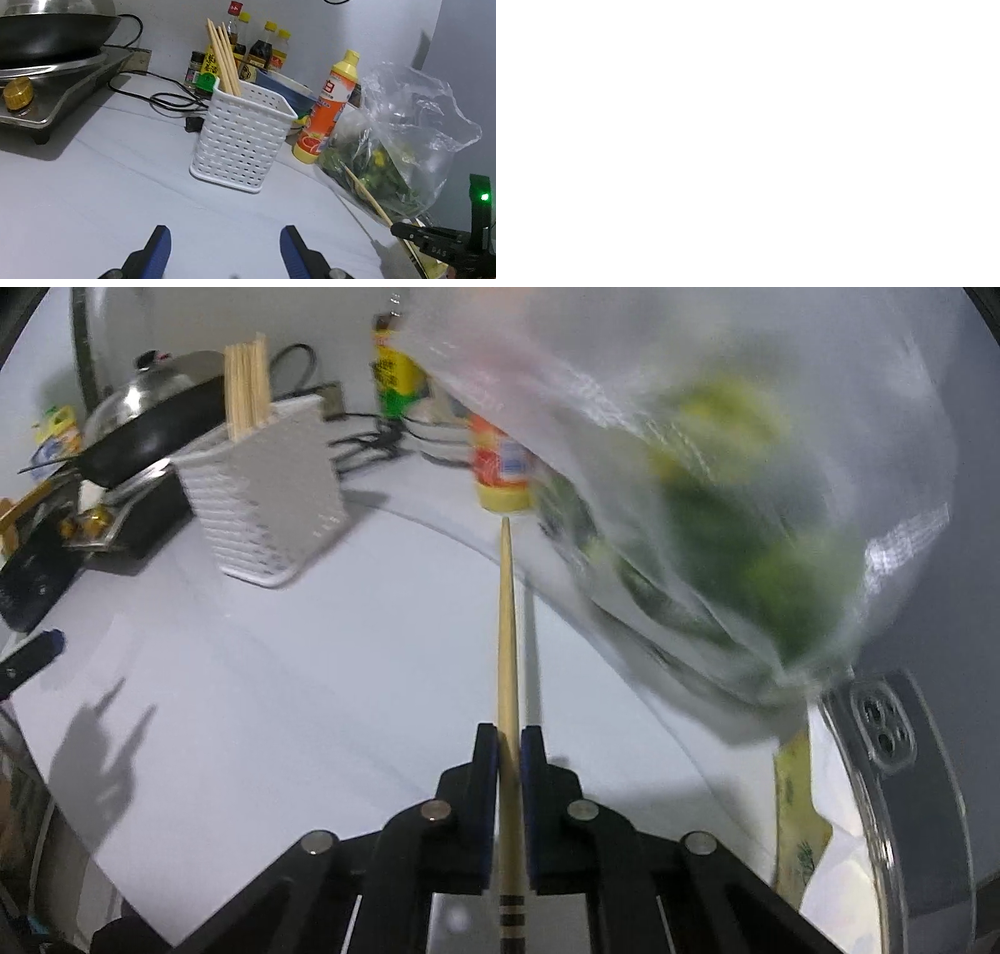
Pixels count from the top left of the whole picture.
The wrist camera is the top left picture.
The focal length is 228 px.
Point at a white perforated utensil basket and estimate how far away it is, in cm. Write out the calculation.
Pixel: (244, 137)
Edges: (203, 124), (279, 150)
Size in the image = √((279 - 203)² + (150 - 124)²) = 80 px
Actual size ≈ 9.4 cm
Distance = focal length · actual size / size in the image = 228 · 9.4 / 80 = 26.8 cm
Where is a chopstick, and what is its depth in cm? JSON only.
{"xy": [367, 194], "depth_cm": 34.2}
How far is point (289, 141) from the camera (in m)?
0.489
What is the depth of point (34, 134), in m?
0.220
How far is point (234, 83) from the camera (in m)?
0.287
